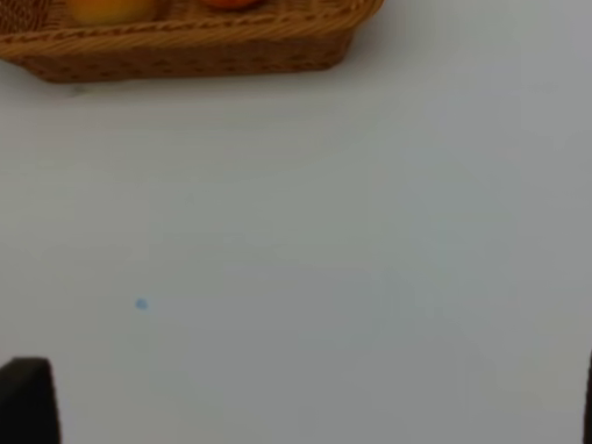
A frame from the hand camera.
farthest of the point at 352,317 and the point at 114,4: The point at 114,4.
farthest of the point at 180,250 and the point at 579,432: The point at 180,250.
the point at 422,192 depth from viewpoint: 448 mm.
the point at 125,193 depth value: 466 mm.
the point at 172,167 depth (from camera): 475 mm.
